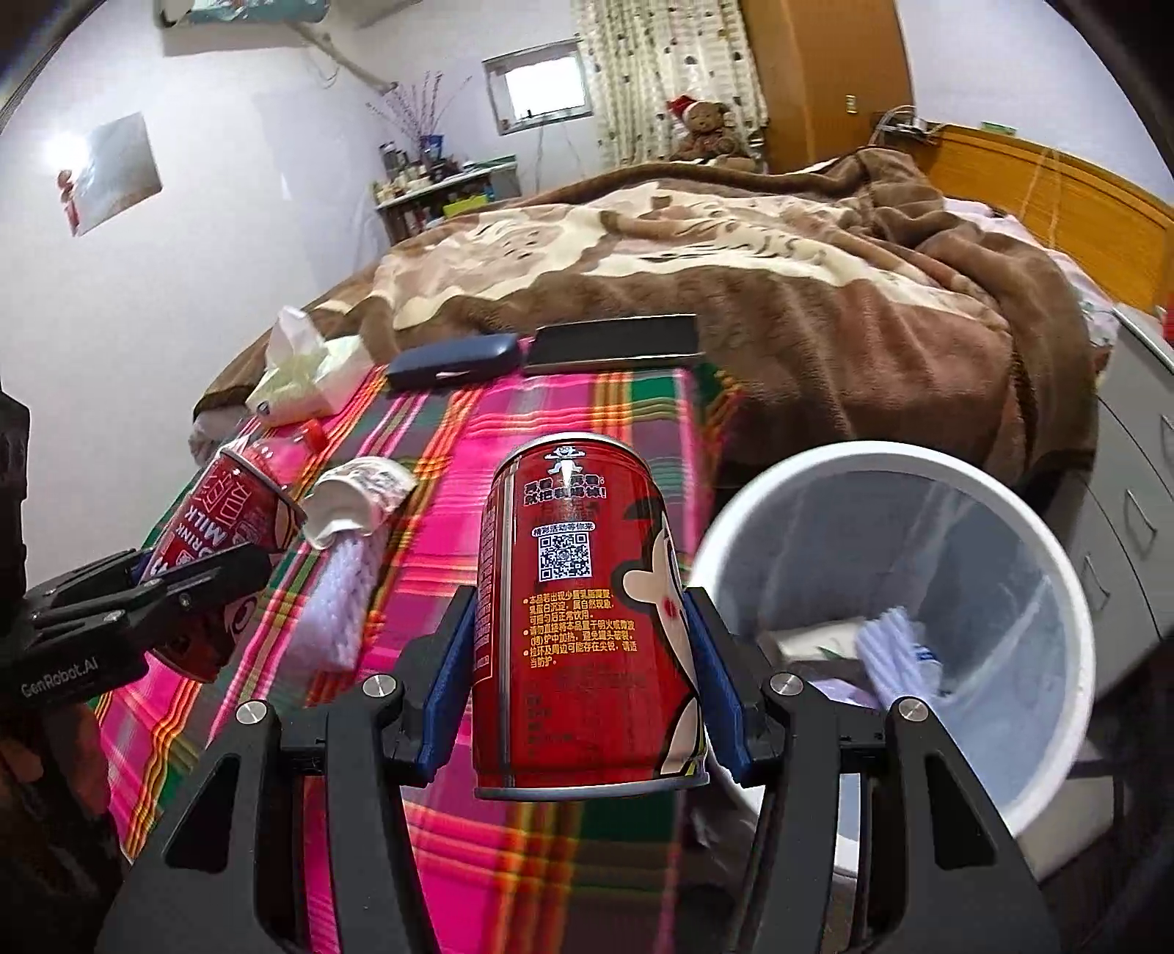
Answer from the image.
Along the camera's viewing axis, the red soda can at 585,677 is 8.1 centimeters out.
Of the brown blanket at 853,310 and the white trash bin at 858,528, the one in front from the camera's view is the white trash bin.
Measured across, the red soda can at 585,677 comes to 4.6 centimeters.
